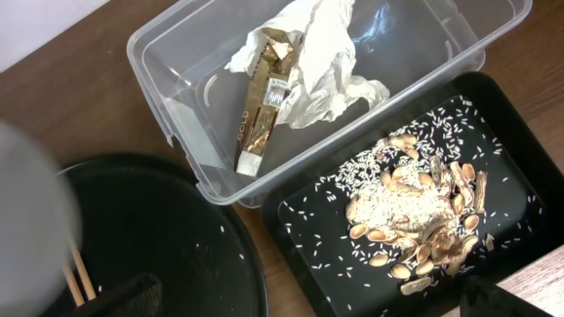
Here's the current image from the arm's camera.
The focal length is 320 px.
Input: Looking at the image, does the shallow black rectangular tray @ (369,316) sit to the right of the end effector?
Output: Yes.
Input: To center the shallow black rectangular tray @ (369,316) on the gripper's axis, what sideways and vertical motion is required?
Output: 0.063 m to the right, then 0.207 m down.
